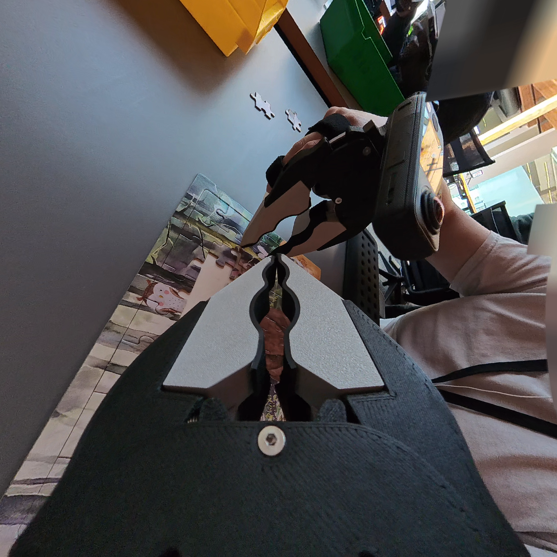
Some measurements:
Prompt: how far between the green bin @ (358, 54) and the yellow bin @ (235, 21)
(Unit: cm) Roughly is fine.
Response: I'd say 44 cm.

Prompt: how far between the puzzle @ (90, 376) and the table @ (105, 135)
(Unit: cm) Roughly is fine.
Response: I'd say 19 cm.

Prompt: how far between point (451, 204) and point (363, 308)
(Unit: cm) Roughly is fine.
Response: I'd say 23 cm.

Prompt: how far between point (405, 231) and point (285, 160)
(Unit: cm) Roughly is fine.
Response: I'd say 13 cm.

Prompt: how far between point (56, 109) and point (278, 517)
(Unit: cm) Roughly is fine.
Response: I'd say 28 cm.

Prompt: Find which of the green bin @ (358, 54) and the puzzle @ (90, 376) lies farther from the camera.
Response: Looks like the green bin.

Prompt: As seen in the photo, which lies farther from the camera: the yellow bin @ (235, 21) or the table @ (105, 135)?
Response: The yellow bin is farther.

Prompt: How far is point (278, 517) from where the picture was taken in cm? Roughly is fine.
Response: 4 cm.

